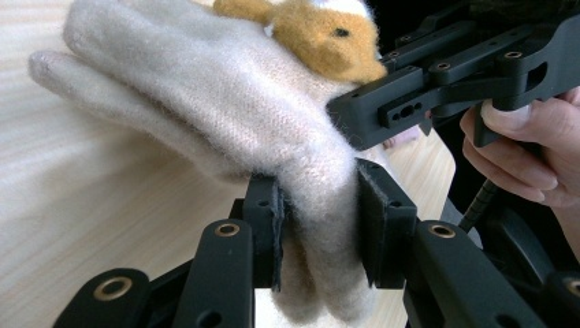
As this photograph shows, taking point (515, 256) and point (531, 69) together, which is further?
point (515, 256)

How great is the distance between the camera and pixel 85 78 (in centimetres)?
9.8

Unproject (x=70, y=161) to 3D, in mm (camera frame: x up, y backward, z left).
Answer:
(1, -160, 120)

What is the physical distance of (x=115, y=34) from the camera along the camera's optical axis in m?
0.09

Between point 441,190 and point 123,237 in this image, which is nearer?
point 123,237

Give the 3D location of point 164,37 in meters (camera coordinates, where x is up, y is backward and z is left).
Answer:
(0.039, -0.092, 0.039)

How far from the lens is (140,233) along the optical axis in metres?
0.17

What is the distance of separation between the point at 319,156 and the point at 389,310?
0.23 metres

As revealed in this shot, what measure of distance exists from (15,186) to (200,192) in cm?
9.2

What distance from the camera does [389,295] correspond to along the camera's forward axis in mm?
264

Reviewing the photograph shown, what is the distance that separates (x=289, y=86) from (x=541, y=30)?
100mm

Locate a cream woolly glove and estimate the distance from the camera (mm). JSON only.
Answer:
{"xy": [226, 103], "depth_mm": 86}

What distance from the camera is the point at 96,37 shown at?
0.09 meters

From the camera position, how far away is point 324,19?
0.307 feet

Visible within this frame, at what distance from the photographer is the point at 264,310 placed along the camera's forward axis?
192 millimetres

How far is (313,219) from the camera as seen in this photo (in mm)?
85

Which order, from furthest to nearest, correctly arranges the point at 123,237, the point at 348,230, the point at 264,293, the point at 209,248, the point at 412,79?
the point at 264,293, the point at 123,237, the point at 412,79, the point at 348,230, the point at 209,248

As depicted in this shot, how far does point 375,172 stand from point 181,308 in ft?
0.21
